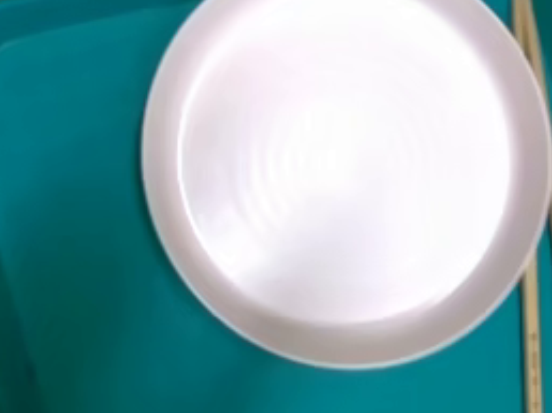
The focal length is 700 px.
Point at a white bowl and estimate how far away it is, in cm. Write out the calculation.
Pixel: (349, 135)
Edges: (142, 157), (550, 157)
Apparent span = 550 - 142 = 408 px
True span ≈ 18.5 cm
Distance from the camera = focal length · true span / apparent span = 700 · 18.5 / 408 = 31.7 cm
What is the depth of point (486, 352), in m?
0.337
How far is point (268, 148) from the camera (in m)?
0.311
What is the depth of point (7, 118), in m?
0.294
